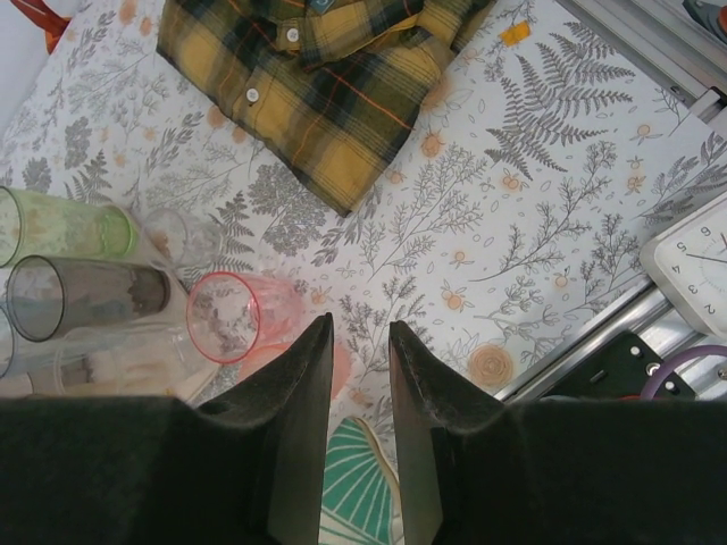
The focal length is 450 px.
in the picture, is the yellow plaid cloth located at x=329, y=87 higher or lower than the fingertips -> In the picture, the yellow plaid cloth located at x=329, y=87 appears higher than the fingertips.
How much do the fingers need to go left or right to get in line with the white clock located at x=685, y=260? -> About 23.2cm to the right, I think.
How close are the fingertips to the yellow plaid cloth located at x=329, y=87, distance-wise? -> It's 33.1cm.
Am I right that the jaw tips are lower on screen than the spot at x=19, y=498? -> No.
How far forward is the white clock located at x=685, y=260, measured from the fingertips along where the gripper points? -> 13.1cm more.
